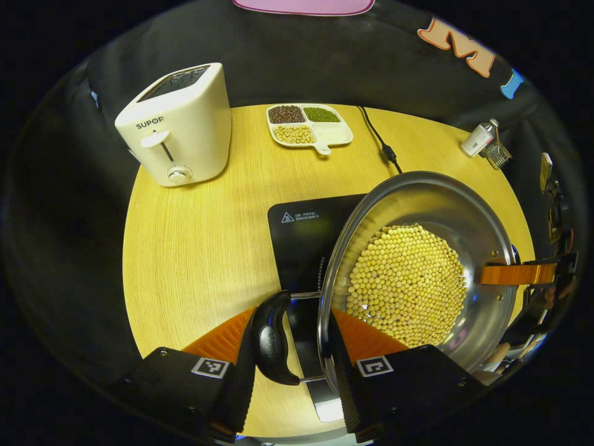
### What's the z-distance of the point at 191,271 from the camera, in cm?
Around 23.6 cm.

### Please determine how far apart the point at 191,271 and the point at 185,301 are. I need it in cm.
Looks like 5.0 cm.

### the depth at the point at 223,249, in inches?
Estimated at 9.9 in.

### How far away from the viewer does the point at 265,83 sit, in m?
It's roughly 0.316 m from the lens.

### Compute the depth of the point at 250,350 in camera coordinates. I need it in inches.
The depth is 3.5 in.

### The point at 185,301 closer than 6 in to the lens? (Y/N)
N

